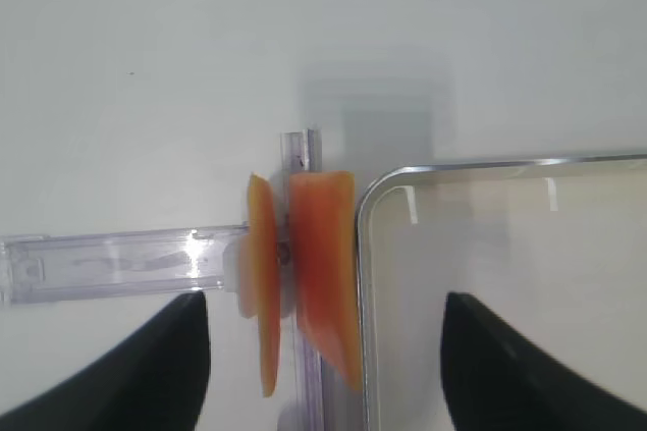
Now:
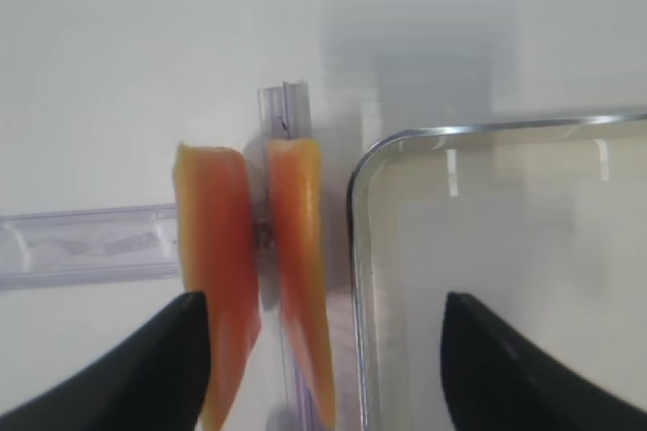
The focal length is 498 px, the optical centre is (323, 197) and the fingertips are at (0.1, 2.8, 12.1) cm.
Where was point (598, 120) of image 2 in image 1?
[545, 162]
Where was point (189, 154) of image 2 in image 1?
[261, 180]
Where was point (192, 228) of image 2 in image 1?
[259, 243]
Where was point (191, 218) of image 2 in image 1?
[259, 234]
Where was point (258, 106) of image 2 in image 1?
[280, 147]
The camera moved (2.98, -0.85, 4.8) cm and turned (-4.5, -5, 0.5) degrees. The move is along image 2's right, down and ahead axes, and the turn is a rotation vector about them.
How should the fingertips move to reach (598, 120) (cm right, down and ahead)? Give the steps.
Match in image 1: (545, 162)
Lens distortion: small
Without the rotation = (545, 162) rotated by (4.5, 5, -0.5) degrees = (601, 118)
Shift in x = 601 - 598 = 3 px, too small to triangulate
Depth by eye: about 21.0 cm
Right of the camera = (x - centre x) * depth / focal length = (598 - 323) * 21.0 / 498 = 11.6 cm
Down from the camera = (y - centre y) * depth / focal length = (120 - 197) * 21.0 / 498 = -3.2 cm
Offset = (right, down, depth) - fingertips = (11.6, -3.2, 21.0) - (0.1, 2.8, 12.1) = (11.5, -6.0, 8.9) cm
Is that point where the fingertips would close? no
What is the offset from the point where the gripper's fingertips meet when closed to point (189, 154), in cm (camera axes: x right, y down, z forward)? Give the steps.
Match in image 1: (261, 180)
Lens distortion: small
Without the rotation = (261, 180) rotated by (4.5, 5, -0.5) degrees = (304, 141)
Shift in x = 304 - 189 = 115 px
Pixels from centre = 304 - 323 = -19 px
Depth = (focal length * move right - pixels from centre * move ahead) / shift = (498 * 2.98 - (-19) * 4.8) / 115 = (1484.04 - (-91.2)) / 115 = 1575.24 / 115 = 13.7 cm
Right of the camera = (x - centre x) * depth / focal length = (189 - 323) * 13.7 / 498 = -3.7 cm
Down from the camera = (y - centre y) * depth / focal length = (154 - 197) * 13.7 / 498 = -1.2 cm
Offset = (right, down, depth) - fingertips = (-3.7, -1.2, 13.7) - (0.1, 2.8, 12.1) = (-3.8, -4.0, 1.6) cm
Is that point where the fingertips would close? no
